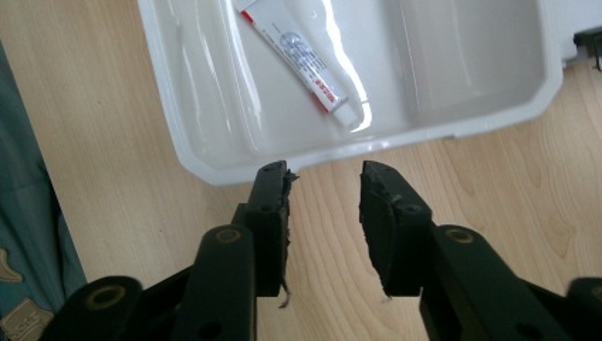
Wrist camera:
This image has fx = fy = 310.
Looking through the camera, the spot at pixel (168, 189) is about 267 mm away.
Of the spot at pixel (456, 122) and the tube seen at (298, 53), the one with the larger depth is the tube seen at (298, 53).
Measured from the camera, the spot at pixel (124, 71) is 261 mm away.
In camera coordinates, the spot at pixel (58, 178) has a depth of 266 mm.
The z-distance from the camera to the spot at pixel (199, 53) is 257 mm.
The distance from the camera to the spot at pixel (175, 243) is 270 mm.
